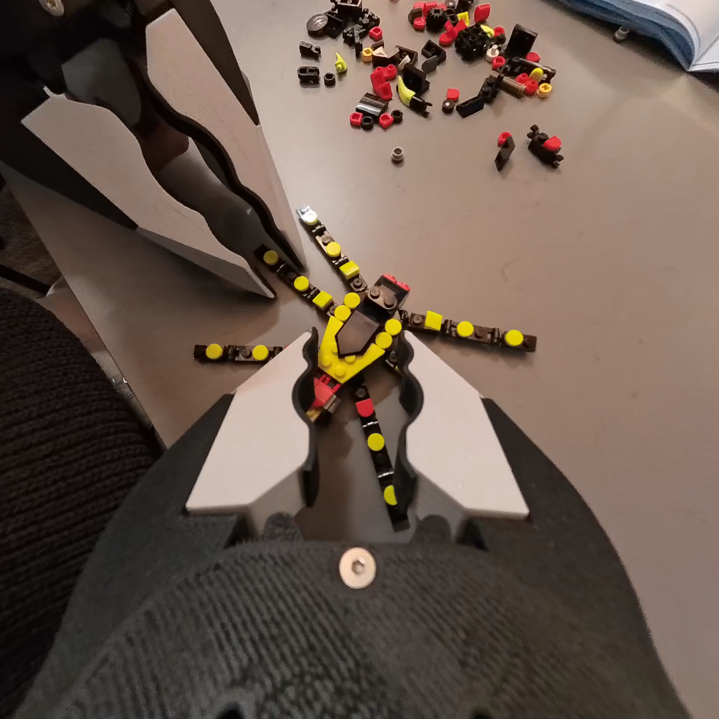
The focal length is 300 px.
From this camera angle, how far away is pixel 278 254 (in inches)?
6.87

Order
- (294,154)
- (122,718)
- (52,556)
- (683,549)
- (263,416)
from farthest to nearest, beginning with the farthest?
1. (294,154)
2. (683,549)
3. (52,556)
4. (263,416)
5. (122,718)

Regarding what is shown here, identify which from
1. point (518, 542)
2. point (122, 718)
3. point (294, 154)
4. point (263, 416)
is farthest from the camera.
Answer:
point (294, 154)

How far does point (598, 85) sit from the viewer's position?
0.656ft

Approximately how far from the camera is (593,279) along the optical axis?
16.8cm

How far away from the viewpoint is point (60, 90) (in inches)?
4.16

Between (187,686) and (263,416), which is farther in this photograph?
(263,416)

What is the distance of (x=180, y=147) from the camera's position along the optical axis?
0.17m

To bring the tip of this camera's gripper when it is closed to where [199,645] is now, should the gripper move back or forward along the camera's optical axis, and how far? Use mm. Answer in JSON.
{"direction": "back", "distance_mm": 111}

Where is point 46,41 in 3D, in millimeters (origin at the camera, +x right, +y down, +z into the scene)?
(-101, -103, 98)

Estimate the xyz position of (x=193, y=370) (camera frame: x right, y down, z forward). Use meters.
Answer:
(-0.089, 0.006, 0.162)

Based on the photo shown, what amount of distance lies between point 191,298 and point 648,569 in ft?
0.86

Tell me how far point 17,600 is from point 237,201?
204 millimetres

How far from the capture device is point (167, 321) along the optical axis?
0.17 m

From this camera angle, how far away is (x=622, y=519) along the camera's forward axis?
14.0 cm

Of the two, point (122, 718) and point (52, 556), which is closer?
point (122, 718)

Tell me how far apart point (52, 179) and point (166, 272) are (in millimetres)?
69

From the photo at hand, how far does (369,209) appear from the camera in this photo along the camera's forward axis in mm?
183

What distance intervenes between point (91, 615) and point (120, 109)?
182 mm

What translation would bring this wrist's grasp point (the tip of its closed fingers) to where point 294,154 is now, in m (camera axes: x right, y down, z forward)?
(-0.042, -0.117, 0.040)

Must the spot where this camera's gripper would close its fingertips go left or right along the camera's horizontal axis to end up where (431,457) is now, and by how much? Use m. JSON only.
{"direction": "right", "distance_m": 0.017}

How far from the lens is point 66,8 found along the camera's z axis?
0.314 feet

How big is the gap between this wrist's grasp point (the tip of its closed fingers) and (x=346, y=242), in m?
0.06

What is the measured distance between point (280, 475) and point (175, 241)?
0.12 m

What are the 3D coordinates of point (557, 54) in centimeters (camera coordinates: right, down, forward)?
(13.6, -21.0, 20.7)

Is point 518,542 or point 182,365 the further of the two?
point 182,365

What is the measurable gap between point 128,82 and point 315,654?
20.2 centimetres
